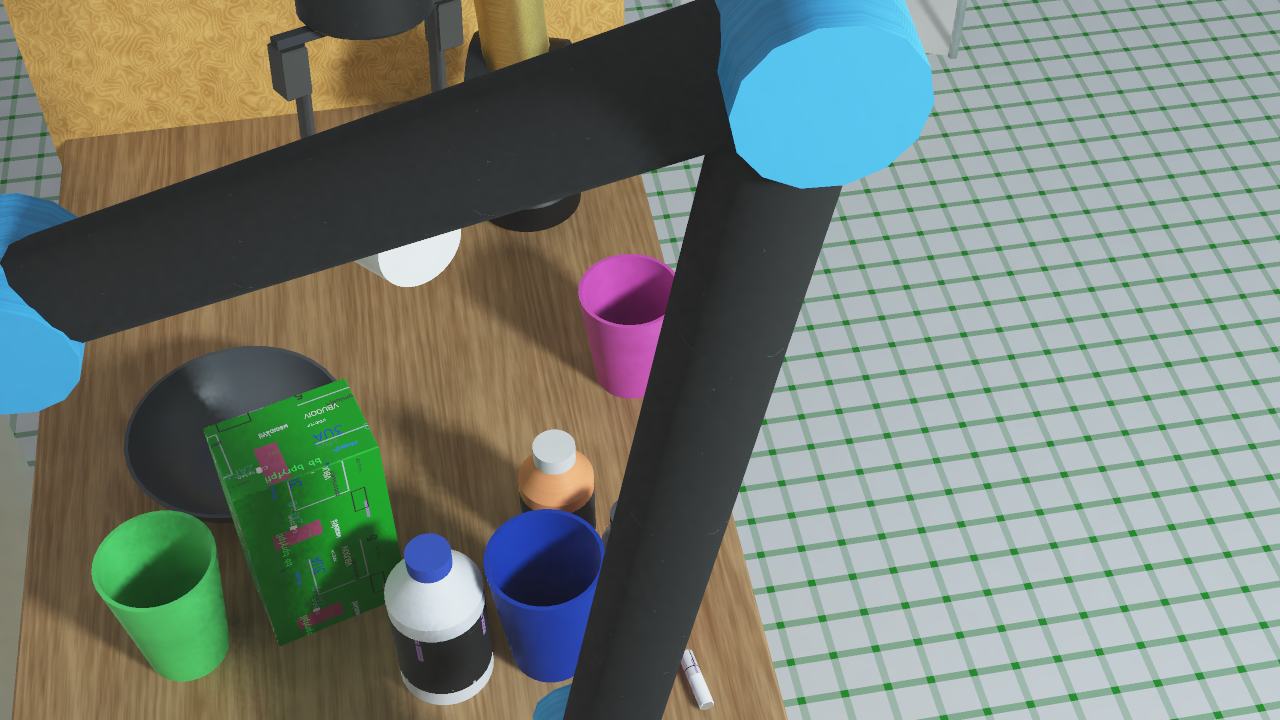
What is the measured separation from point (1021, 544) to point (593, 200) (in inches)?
41.67

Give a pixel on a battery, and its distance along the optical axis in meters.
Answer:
[696,680], 1.102 meters

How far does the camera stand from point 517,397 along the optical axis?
1286 millimetres

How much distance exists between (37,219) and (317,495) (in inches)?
14.64

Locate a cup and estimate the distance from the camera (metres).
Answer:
(624, 302), 1.286 metres

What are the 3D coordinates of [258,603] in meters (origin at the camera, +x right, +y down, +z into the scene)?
(-0.277, 0.177, 1.157)

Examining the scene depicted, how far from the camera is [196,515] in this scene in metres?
1.148

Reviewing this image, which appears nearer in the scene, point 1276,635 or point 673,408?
point 673,408

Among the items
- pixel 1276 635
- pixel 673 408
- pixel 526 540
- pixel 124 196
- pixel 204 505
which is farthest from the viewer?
pixel 1276 635

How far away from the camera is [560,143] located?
0.553 meters

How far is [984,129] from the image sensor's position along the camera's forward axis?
2825 mm

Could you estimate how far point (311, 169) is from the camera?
599 millimetres

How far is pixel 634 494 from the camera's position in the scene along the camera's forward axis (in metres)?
0.692

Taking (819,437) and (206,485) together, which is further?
(819,437)

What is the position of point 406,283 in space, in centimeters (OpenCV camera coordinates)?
(-14.4, -4.7, 98.5)

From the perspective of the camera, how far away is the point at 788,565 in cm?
221.0

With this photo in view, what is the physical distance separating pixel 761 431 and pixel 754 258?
1.808 meters

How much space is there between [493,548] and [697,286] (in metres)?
0.504

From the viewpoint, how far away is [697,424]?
0.640m
